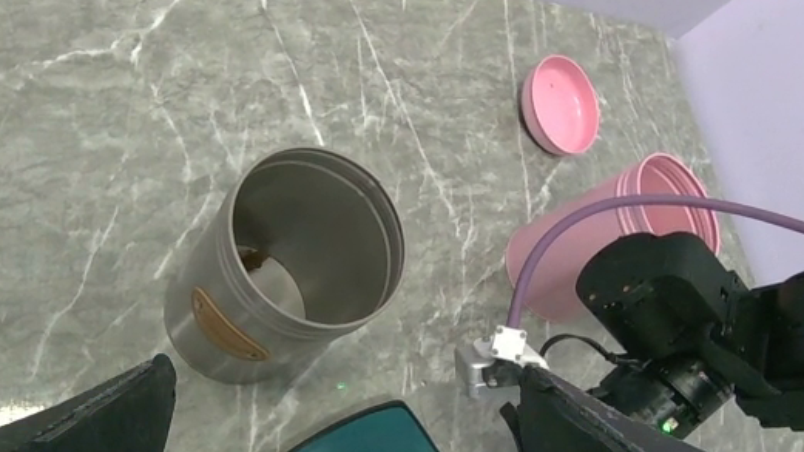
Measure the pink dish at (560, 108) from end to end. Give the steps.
Real span ≈ 11.1 cm
Edges: (549, 56), (569, 153)
Apparent span = sqrt((569 - 549)^2 + (153 - 56)^2) = 99 px
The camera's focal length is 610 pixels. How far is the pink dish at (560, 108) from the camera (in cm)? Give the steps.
Distance = focal length * real span / apparent span = 610 * 11.1 / 99 = 68.4 cm
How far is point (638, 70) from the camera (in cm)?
83.8
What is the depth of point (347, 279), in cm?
39.8
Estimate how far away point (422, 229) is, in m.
0.560
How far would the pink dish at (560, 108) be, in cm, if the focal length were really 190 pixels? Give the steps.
Distance = focal length * real span / apparent span = 190 * 11.1 / 99 = 21.3 cm
